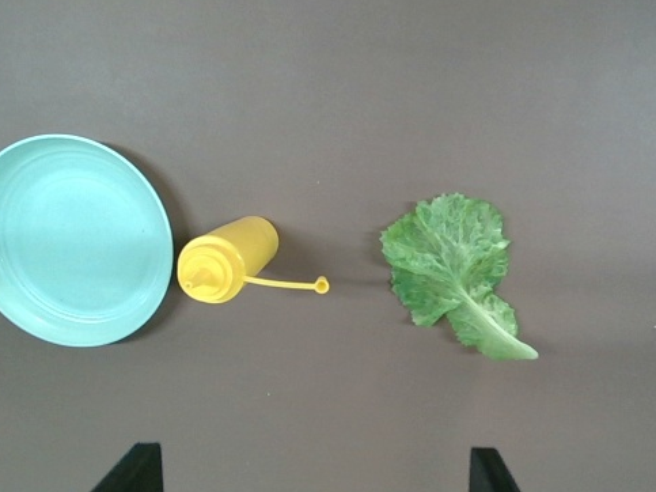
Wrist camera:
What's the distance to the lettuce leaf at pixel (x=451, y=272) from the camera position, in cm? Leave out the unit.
46.7
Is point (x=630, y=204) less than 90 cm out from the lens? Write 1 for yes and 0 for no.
1
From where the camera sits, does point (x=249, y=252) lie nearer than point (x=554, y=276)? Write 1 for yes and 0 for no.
1
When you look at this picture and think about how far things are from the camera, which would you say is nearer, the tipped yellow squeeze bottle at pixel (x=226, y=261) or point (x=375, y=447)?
tipped yellow squeeze bottle at pixel (x=226, y=261)
